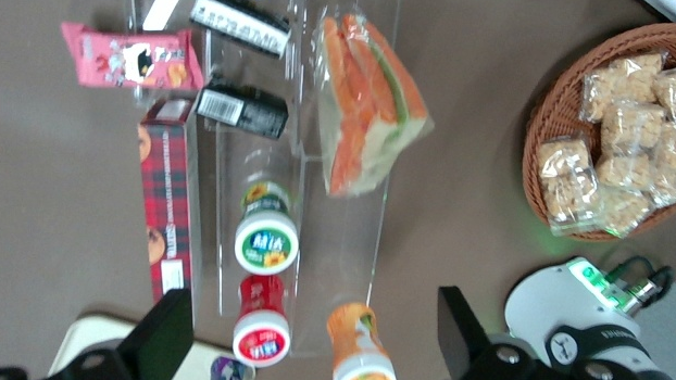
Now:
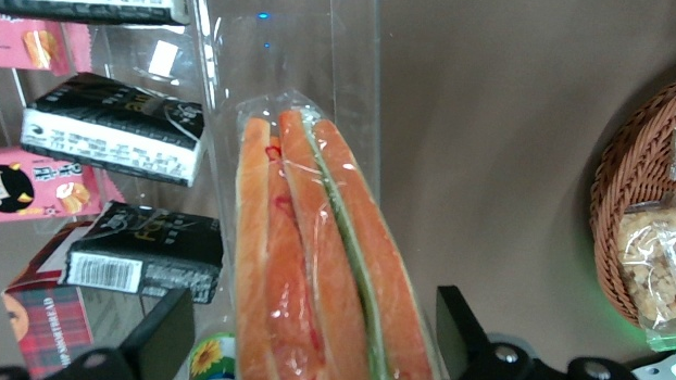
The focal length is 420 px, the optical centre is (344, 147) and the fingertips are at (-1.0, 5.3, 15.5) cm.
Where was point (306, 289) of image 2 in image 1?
[367, 84]
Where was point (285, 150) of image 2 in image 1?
[349, 33]
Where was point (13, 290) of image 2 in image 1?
[145, 122]
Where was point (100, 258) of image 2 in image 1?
[219, 98]
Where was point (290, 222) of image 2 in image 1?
[356, 61]
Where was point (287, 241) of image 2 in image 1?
[354, 70]
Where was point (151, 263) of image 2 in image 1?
[249, 104]
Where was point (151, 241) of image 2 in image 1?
[247, 94]
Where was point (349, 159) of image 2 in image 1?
[384, 42]
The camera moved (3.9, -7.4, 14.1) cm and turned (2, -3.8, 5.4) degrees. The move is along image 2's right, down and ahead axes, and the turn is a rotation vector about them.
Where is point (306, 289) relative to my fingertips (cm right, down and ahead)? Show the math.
Match in image 1: (367, 84)
Lens distortion: small
With the camera's turn undone = (367, 84) rotated by (-2, 3.8, -5.4) degrees = (390, 95)
Shift in y = 95 - 289 = -194 px
Pixels from centre = 95 - 147 = -52 px
Depth = (focal length × move down - pixels from centre × move ahead) / shift = (420 × (-7.4) - (-52) × 14.1) / (-194) = (-3108 - (-733.2)) / (-194) = -2374.8 / (-194) = 12.2 cm
Right of the camera = (x - centre x) × depth / focal length = (306 - 344) × 12.2 / 420 = -1.1 cm
Down from the camera = (y - centre y) × depth / focal length = (289 - 147) × 12.2 / 420 = 4.1 cm
From the fingertips = (right, down, depth) - fingertips = (-1.1, 4.1, 12.2) - (-1.0, 5.3, 15.5) = (-0.1, -1.2, -3.3) cm
Between the fingers? maybe
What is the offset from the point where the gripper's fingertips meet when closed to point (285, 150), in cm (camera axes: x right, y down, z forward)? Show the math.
Match in image 1: (349, 33)
Lens distortion: small
With the camera's turn undone = (349, 33) rotated by (-2, 3.8, -5.4) degrees = (367, 47)
Shift in y = 47 - 150 = -103 px
Pixels from centre = 47 - 147 = -100 px
Depth = (focal length × move down - pixels from centre × move ahead) / shift = (420 × (-7.4) - (-100) × 14.1) / (-103) = (-3108 - (-1410)) / (-103) = -1698 / (-103) = 16.5 cm
Right of the camera = (x - centre x) × depth / focal length = (285 - 344) × 16.5 / 420 = -2.3 cm
Down from the camera = (y - centre y) × depth / focal length = (150 - 147) × 16.5 / 420 = 0.1 cm
From the fingertips = (right, down, depth) - fingertips = (-2.3, 0.1, 16.5) - (-1.0, 5.3, 15.5) = (-1.3, -5.2, 1.0) cm
Between the fingers? no
